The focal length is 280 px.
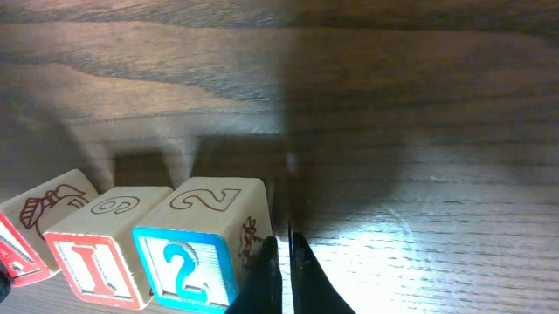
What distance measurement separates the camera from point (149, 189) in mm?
106

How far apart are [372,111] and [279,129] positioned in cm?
2.7

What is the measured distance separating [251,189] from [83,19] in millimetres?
77

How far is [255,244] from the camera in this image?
0.282 feet

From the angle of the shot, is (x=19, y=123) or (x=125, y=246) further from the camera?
(x=19, y=123)

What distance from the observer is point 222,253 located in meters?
0.072

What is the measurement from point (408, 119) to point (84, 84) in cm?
10.8

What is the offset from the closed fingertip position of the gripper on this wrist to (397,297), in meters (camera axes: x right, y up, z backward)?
(0.043, -0.015, -0.004)

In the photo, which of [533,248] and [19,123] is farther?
[19,123]

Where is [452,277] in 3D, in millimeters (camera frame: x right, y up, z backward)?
(56, -39, -90)

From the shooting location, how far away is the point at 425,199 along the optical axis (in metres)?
0.083

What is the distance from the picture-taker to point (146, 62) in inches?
3.55

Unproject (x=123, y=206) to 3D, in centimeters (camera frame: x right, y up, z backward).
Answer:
(-5.2, -1.7, -9.6)

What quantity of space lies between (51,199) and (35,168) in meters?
0.034

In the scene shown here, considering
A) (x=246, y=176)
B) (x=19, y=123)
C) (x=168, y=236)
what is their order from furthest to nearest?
(x=19, y=123) > (x=246, y=176) > (x=168, y=236)

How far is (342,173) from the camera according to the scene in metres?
0.086

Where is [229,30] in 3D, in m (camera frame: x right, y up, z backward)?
(-0.013, 0.035, -0.079)

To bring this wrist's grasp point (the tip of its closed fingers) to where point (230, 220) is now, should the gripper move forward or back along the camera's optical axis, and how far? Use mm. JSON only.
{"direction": "back", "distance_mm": 19}

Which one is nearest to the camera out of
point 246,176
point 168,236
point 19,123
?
point 168,236

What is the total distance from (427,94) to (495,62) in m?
0.015

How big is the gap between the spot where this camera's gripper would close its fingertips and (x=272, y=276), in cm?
2.7

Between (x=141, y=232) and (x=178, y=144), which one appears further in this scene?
(x=178, y=144)

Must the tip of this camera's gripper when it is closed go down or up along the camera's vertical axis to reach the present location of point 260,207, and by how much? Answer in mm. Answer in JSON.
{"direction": "up", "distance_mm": 18}

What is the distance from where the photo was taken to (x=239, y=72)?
83 millimetres

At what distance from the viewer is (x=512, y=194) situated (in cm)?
7.6

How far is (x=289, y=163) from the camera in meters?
0.090

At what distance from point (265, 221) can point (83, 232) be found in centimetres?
5.5
